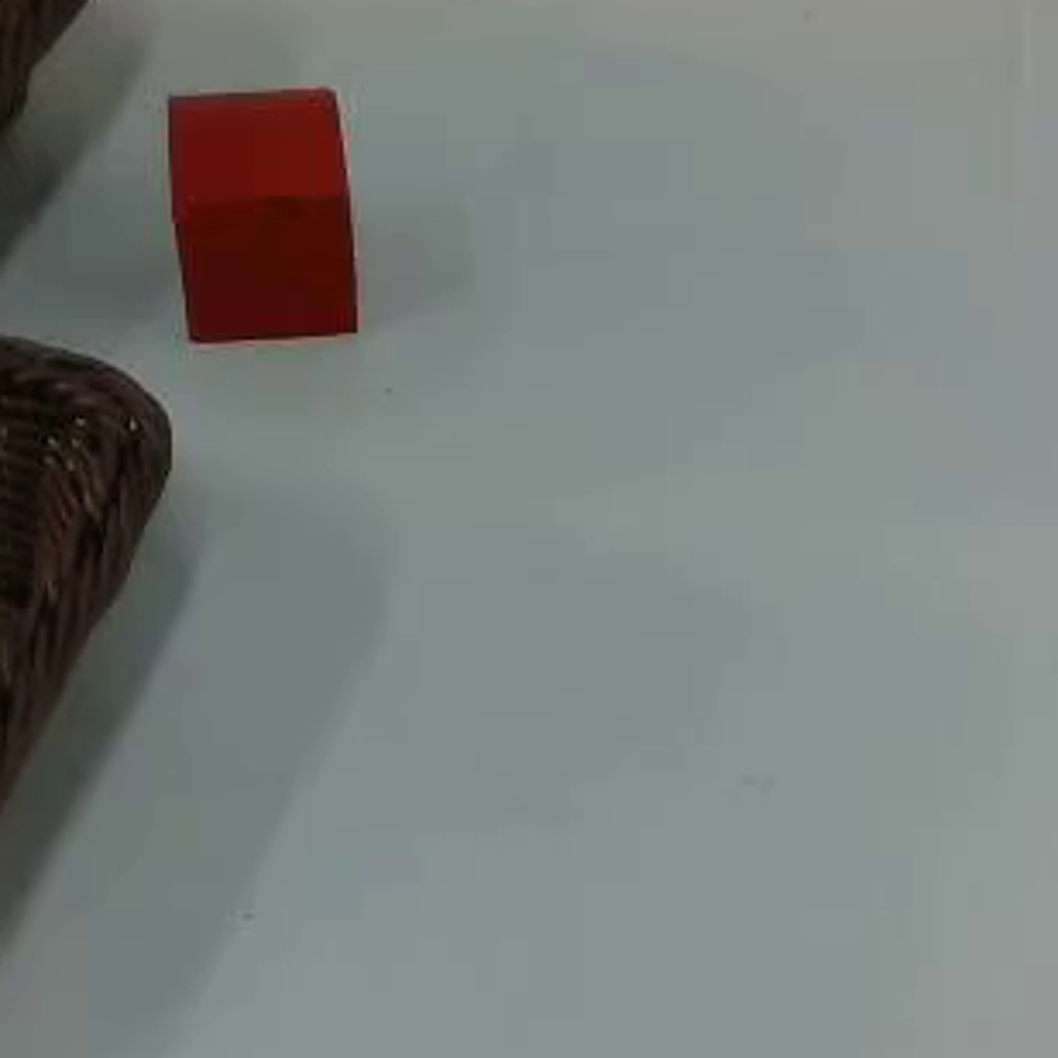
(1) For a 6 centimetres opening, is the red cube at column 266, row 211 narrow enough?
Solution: yes
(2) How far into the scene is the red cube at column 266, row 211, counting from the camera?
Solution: 56.4 centimetres
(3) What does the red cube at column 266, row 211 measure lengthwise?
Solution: 6.8 centimetres
